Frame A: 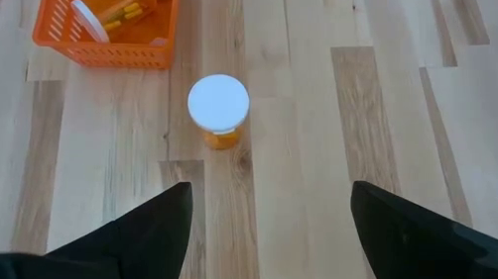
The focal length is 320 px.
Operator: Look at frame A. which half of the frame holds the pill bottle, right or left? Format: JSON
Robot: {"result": "left"}
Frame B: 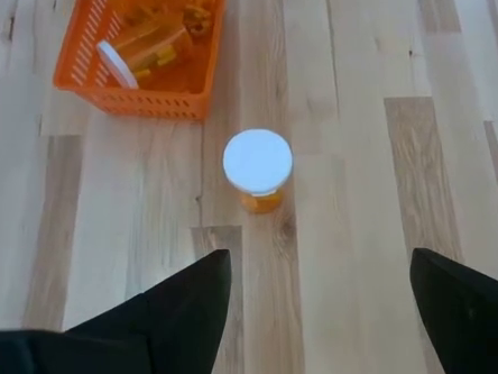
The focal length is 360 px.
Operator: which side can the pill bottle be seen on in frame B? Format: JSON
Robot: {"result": "left"}
